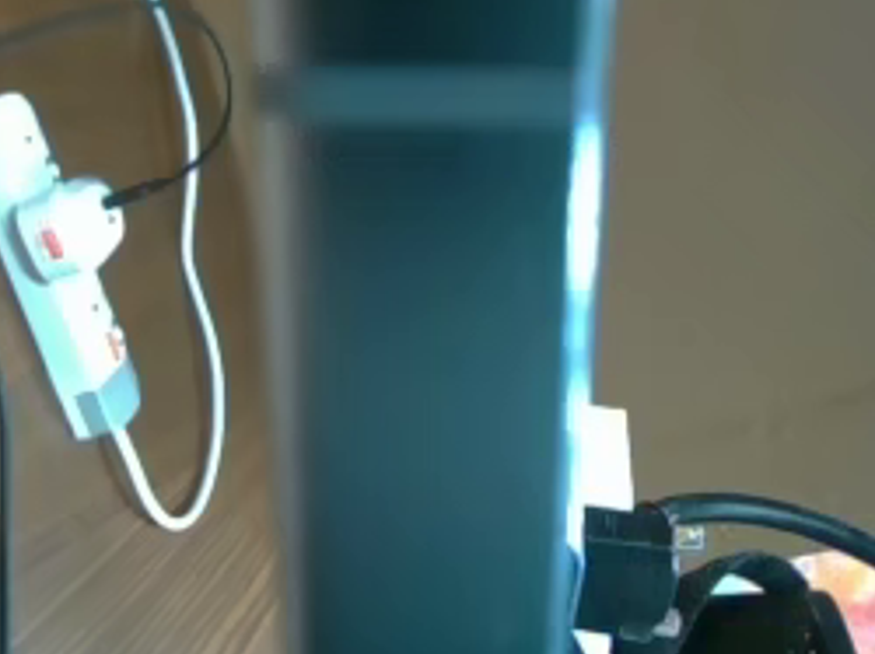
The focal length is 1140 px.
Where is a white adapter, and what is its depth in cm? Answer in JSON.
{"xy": [54, 229], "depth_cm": 61.9}
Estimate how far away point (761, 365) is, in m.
0.986
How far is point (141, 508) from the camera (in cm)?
71.9
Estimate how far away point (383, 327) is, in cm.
5.3
